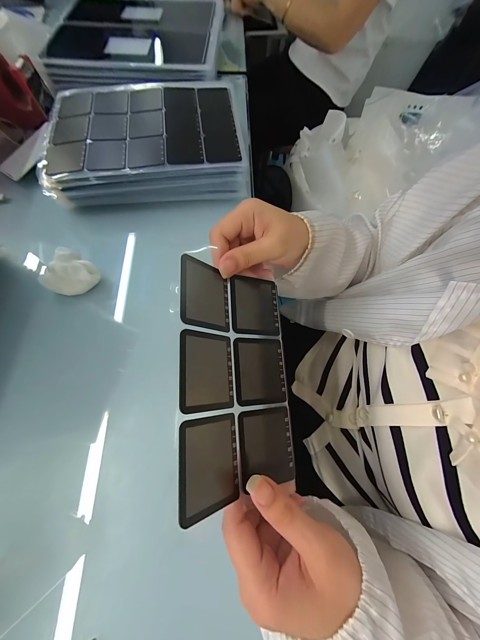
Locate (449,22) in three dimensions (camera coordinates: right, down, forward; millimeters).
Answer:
(888, -1262, 995)

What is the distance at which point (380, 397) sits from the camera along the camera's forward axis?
0.25 meters

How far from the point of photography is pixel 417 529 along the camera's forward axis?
204 mm

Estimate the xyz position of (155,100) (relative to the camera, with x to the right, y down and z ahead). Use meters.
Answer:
(-0.129, -0.336, 0.359)

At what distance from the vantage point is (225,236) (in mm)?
212

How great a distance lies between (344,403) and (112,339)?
0.52 metres

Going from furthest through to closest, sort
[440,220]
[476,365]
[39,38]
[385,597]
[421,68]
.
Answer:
[421,68] > [39,38] > [440,220] > [476,365] > [385,597]

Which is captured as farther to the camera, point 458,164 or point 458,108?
point 458,108

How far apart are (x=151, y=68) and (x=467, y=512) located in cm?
70.4

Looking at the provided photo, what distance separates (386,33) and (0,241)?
113.7cm

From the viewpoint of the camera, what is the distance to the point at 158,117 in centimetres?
35.3

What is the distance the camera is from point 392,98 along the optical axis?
2.306ft

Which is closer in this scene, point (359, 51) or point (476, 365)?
point (476, 365)

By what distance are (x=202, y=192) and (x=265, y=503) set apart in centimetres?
37.2

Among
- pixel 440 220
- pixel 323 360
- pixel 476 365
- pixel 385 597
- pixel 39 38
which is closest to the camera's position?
pixel 385 597

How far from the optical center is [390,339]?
0.25m

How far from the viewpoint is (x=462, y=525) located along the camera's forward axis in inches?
7.10

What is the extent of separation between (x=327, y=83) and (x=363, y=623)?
3.852 ft

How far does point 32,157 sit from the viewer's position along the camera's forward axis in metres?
0.36

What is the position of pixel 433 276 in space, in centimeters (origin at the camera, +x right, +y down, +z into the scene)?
(18.2, -4.1, 22.1)

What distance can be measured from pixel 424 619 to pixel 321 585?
0.294 ft

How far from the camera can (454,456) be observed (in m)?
0.19

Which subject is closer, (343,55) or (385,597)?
(385,597)
